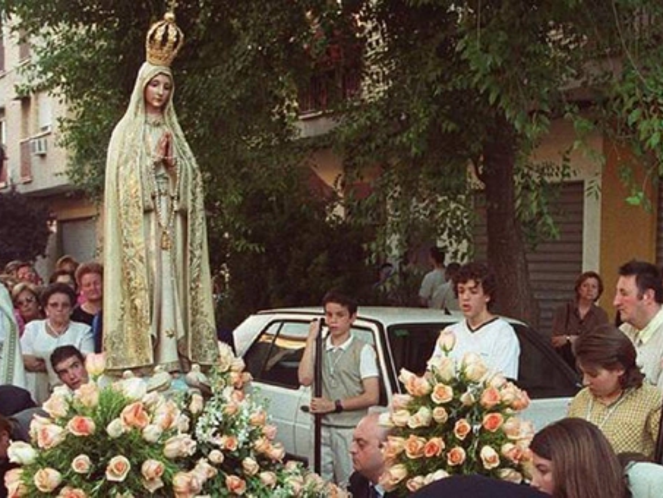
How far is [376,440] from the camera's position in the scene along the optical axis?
4316 millimetres

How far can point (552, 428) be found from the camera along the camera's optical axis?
3184 millimetres

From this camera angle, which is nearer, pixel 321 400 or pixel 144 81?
pixel 144 81

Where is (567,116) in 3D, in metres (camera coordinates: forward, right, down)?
(7.85, 1.81, -1.02)

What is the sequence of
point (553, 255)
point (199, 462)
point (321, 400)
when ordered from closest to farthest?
point (199, 462), point (321, 400), point (553, 255)

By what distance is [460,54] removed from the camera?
8566 mm

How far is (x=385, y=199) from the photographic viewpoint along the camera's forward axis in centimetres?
997

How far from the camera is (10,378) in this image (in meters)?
6.52

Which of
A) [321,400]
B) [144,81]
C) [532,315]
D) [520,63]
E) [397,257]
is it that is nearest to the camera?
[144,81]

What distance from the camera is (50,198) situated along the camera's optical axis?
103 ft

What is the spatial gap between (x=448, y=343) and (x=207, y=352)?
3.60ft

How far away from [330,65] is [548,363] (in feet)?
15.0

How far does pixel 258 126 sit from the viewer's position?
402 inches

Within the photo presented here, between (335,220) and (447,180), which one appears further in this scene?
(335,220)

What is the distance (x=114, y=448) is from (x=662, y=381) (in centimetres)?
260

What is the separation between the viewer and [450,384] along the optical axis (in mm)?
4010

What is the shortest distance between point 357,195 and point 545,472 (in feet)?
26.0

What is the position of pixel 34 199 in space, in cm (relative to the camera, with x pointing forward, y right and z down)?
(3151, -936, -154)

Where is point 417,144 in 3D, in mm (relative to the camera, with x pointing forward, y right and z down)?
(8575, 728, -884)

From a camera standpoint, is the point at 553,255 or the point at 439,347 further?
the point at 553,255

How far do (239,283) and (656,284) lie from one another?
8.70 m

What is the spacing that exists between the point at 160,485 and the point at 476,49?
461 cm

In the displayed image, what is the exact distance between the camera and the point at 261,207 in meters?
13.0
